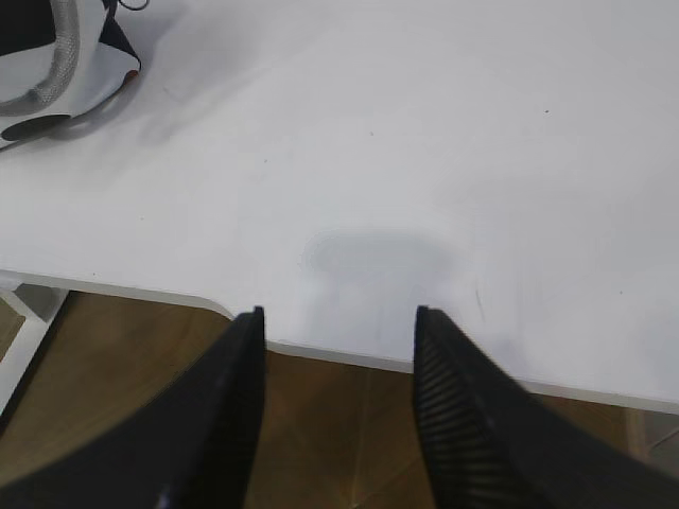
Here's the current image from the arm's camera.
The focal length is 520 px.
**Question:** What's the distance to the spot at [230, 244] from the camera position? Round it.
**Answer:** 38 cm.

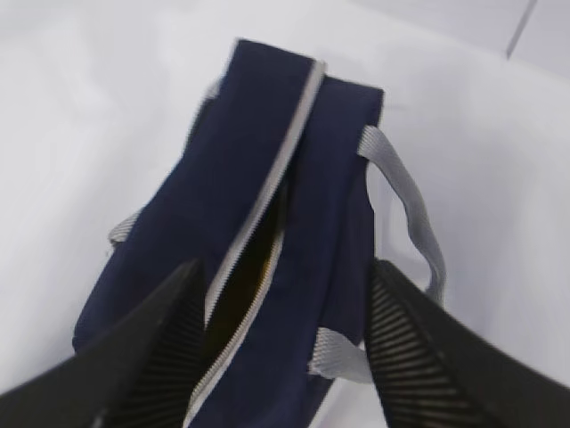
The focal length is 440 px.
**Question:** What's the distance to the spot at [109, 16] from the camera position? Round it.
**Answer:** 64 cm.

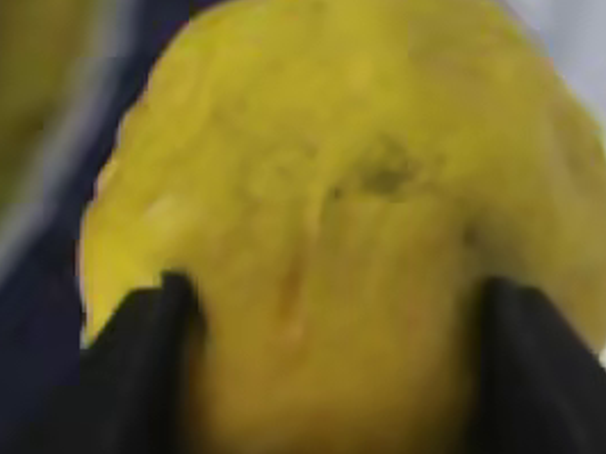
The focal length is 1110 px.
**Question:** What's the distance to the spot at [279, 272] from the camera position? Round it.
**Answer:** 11 cm.

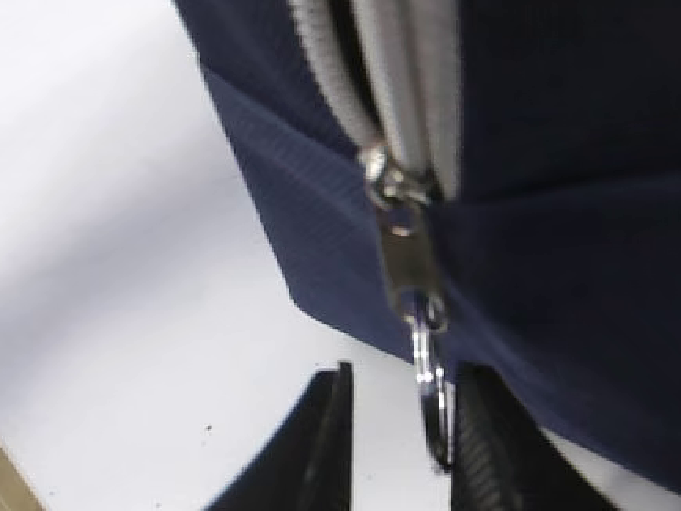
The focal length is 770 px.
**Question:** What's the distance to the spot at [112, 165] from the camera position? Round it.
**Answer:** 31 cm.

